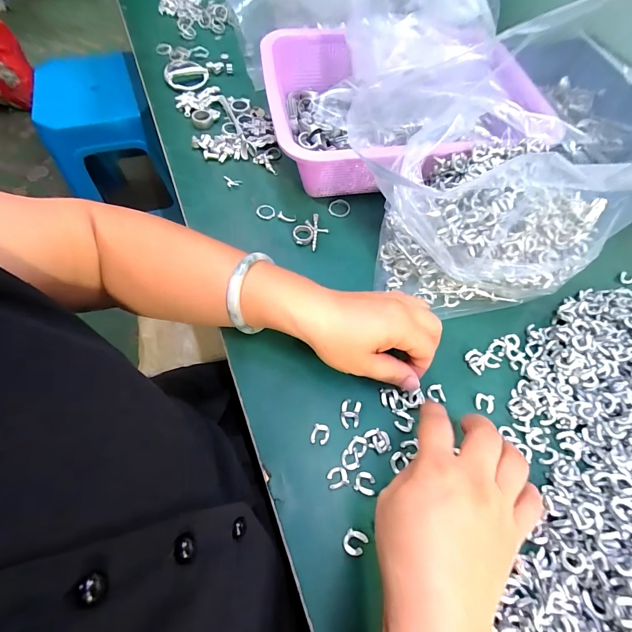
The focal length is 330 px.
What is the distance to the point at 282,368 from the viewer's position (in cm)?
29.6

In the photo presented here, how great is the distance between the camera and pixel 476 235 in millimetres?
288

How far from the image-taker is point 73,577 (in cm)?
12.3

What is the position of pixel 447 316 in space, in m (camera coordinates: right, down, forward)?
(0.129, 0.000, 0.323)

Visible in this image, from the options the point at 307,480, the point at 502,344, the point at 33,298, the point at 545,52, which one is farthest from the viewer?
the point at 545,52

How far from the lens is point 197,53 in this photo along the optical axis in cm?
48.5

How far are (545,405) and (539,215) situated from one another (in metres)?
0.16

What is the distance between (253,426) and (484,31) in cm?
43.5

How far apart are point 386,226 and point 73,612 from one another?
33.7 cm

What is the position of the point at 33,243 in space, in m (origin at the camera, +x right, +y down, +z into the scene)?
(-0.185, -0.048, 0.216)

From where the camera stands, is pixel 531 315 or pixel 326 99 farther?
pixel 326 99

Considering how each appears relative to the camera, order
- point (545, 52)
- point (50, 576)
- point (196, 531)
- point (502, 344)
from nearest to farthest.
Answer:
point (50, 576)
point (196, 531)
point (502, 344)
point (545, 52)

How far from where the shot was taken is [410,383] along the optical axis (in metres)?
0.26

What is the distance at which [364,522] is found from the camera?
0.24m

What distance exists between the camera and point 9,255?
0.658 ft

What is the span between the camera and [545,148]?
322 mm

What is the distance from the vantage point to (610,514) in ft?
0.80

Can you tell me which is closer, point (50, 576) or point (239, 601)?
point (50, 576)

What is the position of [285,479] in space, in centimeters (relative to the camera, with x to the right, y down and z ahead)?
(-2.4, 12.6, 25.5)

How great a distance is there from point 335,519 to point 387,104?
1.411ft

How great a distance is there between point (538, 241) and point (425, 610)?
29.3 centimetres

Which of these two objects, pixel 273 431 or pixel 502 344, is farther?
pixel 502 344

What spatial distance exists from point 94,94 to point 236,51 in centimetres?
58.5
